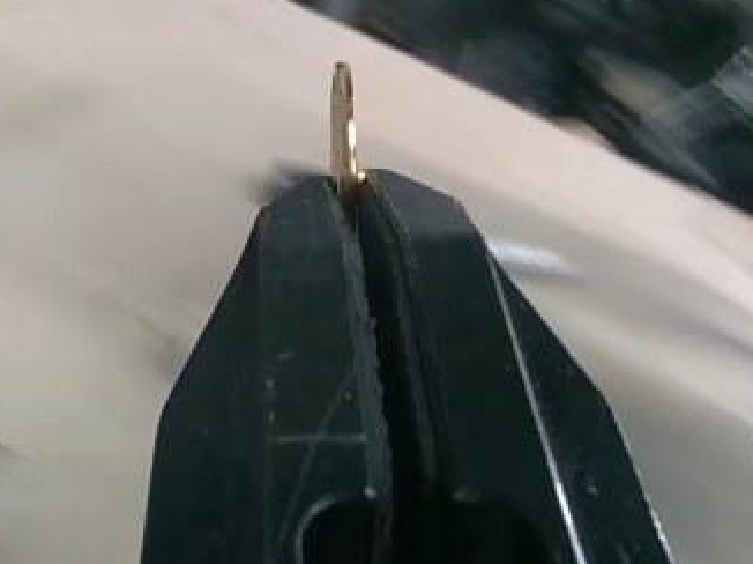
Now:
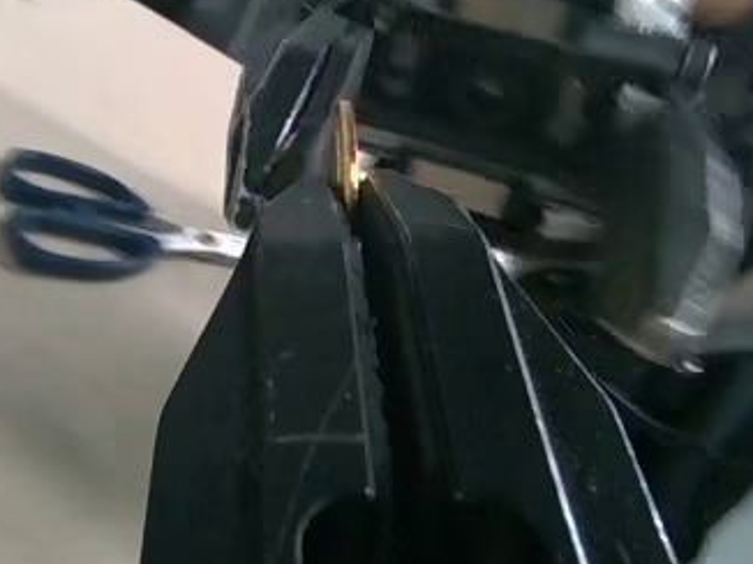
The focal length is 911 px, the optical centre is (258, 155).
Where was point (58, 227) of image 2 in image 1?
hidden
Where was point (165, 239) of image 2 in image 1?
hidden
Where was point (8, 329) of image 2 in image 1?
hidden
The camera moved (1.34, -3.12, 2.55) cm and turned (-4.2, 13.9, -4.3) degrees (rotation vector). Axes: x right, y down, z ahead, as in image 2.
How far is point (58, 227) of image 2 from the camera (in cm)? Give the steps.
In image 1: hidden, so can't triangulate
Depth by eye: about 40.8 cm
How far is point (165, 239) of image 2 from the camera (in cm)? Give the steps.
In image 1: hidden, so can't triangulate
Depth by eye: about 43.9 cm
